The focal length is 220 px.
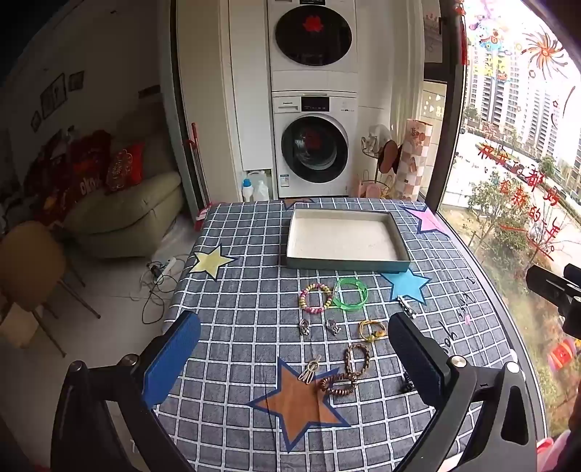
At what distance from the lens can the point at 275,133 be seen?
144.0 centimetres

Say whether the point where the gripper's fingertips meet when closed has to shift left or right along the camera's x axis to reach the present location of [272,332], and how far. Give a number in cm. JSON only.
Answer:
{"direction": "left", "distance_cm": 3.6}

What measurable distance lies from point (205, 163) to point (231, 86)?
1.838 feet

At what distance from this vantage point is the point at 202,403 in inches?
11.07

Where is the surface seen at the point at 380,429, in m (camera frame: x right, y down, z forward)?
(0.135, 0.280, 0.241)

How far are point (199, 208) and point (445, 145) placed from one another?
66.92 inches

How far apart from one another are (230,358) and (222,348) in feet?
0.084

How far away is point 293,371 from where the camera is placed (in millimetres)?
331

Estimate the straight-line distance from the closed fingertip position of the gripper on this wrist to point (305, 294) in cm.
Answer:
32.3

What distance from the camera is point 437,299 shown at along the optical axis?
41.5cm

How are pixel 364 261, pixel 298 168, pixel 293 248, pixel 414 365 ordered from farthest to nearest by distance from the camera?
pixel 298 168, pixel 293 248, pixel 364 261, pixel 414 365

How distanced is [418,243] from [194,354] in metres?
0.605

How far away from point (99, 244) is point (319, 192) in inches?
67.43

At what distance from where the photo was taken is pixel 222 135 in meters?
1.152

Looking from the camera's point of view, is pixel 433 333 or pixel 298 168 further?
pixel 298 168

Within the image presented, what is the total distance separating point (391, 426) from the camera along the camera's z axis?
0.242 m

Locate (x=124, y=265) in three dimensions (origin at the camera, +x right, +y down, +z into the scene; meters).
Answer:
(-1.227, 0.124, 1.291)

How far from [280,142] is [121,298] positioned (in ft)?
4.968

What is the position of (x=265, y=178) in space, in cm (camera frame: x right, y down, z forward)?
(-21.3, -54.9, 169.1)

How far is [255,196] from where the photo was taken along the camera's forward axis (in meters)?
1.594

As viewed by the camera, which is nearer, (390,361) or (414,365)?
(414,365)

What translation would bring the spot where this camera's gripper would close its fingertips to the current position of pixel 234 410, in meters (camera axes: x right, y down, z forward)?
(-0.092, 0.221, 0.147)

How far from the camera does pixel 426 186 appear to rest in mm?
1421

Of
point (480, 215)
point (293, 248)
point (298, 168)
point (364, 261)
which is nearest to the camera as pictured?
point (364, 261)

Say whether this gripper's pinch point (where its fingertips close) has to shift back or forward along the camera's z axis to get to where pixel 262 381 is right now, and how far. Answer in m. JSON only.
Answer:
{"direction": "forward", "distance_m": 0.188}

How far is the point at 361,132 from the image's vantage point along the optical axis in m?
1.469

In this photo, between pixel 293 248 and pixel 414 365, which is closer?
pixel 414 365
